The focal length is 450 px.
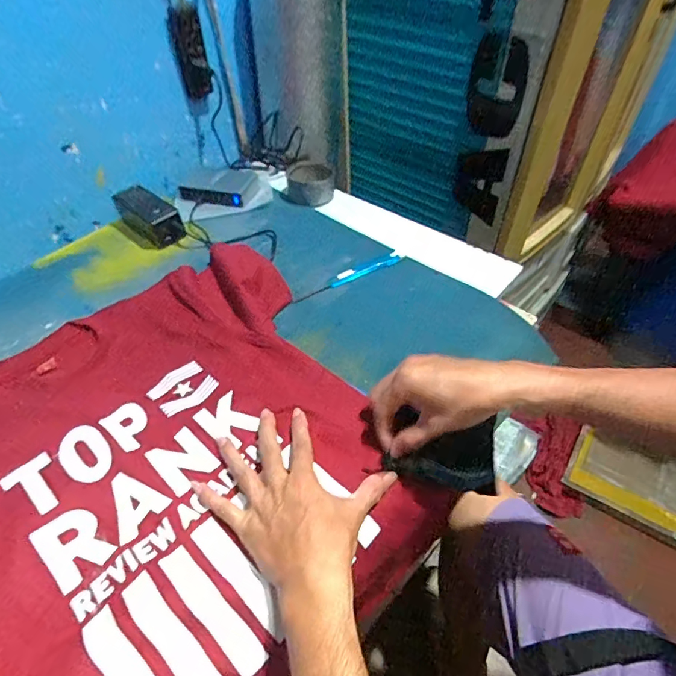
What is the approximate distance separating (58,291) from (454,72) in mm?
766

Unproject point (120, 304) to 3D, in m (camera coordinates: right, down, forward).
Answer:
(-0.297, -0.045, 0.614)

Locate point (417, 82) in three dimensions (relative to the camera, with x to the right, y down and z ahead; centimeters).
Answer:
(16.2, -51.6, 92.1)

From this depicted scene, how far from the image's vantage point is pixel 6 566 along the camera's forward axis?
384 millimetres

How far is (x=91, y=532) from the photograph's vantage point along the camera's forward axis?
413 millimetres

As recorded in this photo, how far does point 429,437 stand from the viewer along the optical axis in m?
0.417

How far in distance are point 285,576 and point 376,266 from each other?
1.397ft

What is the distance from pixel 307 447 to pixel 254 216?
18.51 inches

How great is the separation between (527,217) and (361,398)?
87.5 centimetres

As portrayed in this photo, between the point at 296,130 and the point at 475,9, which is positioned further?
the point at 296,130

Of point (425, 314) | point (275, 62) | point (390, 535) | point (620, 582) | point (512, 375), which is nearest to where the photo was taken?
point (512, 375)

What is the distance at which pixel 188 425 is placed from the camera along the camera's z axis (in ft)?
1.585

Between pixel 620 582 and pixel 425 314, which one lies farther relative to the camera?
pixel 620 582

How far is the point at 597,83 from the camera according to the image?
721 millimetres

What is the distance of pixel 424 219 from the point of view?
1.033 metres

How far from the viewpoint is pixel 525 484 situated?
110.8 cm

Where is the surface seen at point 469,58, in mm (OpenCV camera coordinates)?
(223, -474, 773)

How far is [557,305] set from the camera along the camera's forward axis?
64.26 inches

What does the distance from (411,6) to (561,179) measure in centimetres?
51.7

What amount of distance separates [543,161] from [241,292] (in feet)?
2.409

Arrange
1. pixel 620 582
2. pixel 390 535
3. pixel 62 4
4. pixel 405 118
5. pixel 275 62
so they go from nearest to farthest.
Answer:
1. pixel 390 535
2. pixel 62 4
3. pixel 275 62
4. pixel 405 118
5. pixel 620 582

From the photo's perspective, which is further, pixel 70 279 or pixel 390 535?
pixel 70 279

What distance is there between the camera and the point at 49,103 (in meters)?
0.686
